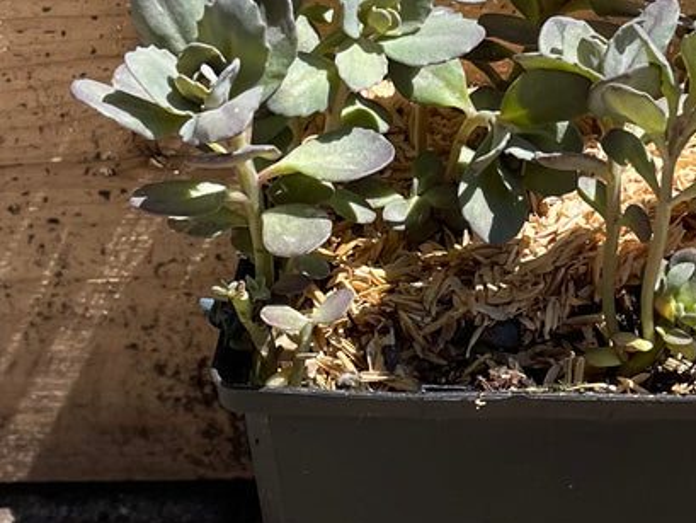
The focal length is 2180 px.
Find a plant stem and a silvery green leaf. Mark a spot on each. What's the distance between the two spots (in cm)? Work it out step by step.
Plant stem: at (659, 237), depth ~ 32.6 cm
Silvery green leaf: at (336, 155), depth ~ 32.2 cm
Difference across the image ~ 4.9 cm
Depth difference = 32.6 - 32.2 = 0.4 cm
Straight-line distance = sqrt(difference across the image**2 + depth difference**2) = sqrt(4.9**2 + 0.4**2) = 4.9 cm
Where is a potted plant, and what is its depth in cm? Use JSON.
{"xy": [494, 239], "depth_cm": 32.7}
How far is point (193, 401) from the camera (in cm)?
43.7
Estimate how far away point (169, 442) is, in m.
0.444
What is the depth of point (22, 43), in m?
0.392
